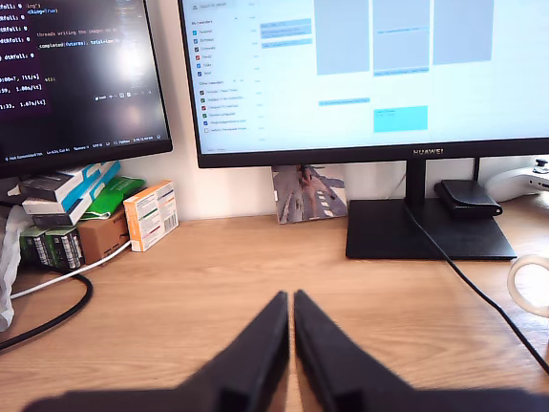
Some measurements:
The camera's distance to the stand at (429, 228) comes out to 21.9 in.
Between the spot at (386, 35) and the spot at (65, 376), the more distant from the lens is the spot at (386, 35).
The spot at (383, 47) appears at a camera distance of 18.3 in.
